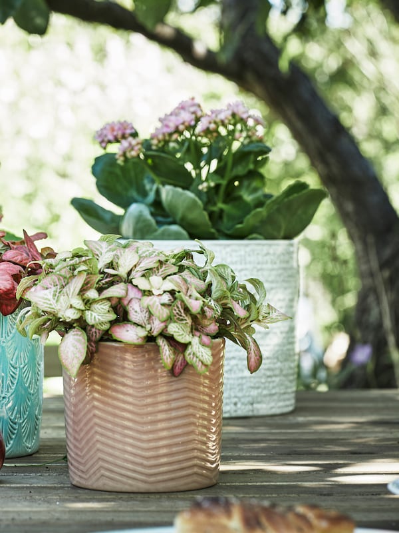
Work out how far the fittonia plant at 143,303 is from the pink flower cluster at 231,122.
approximately 397 millimeters
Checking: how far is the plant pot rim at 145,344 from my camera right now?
approximately 869 millimeters
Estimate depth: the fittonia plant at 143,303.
approximately 858 millimeters
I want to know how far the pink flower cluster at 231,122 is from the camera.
approximately 1205 millimeters
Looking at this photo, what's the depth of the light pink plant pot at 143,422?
approximately 869 millimeters
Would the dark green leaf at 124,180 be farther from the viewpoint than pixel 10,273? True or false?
true
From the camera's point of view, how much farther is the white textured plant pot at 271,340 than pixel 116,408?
approximately 380 millimeters
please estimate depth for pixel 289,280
approximately 1265 millimeters
